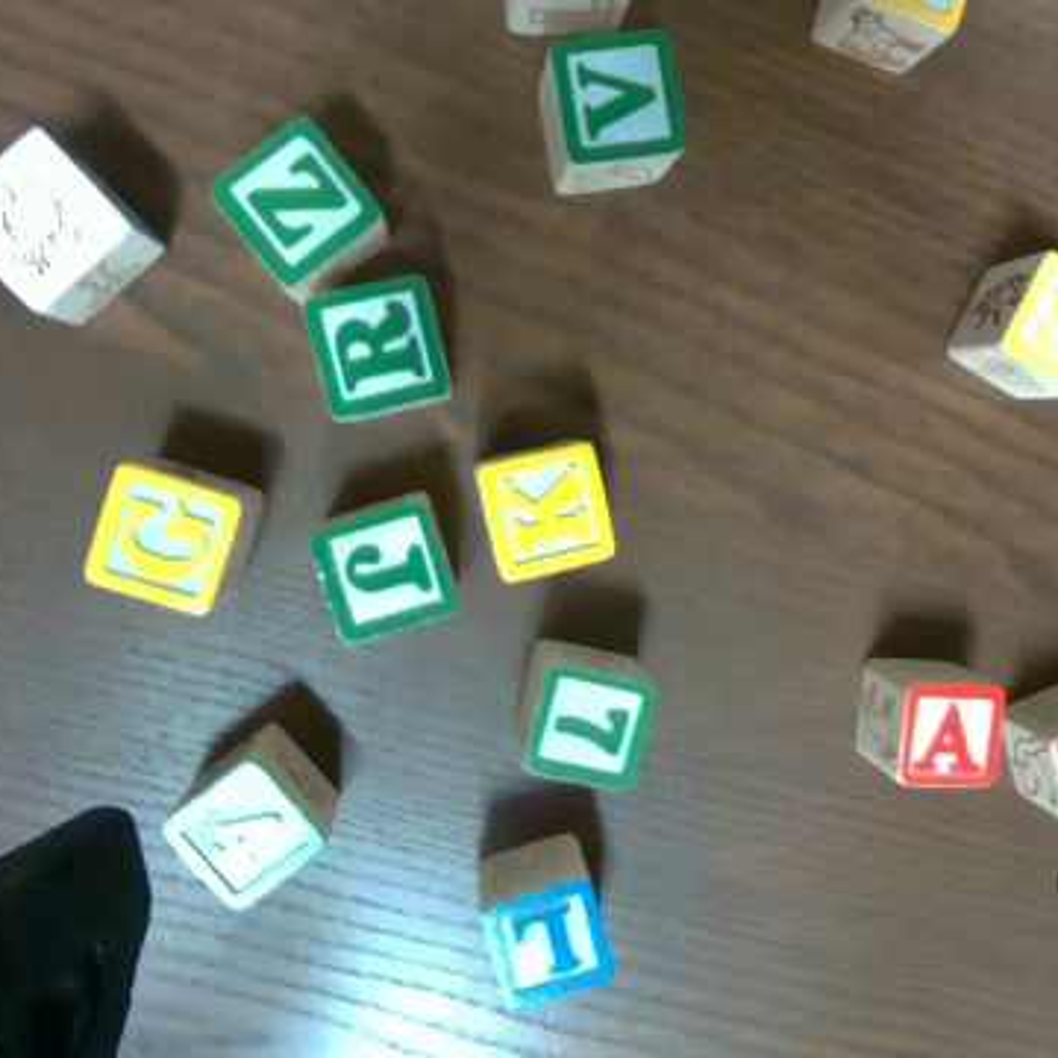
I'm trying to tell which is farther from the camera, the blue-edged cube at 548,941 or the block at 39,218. the blue-edged cube
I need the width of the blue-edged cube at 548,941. approximately 0.030 metres
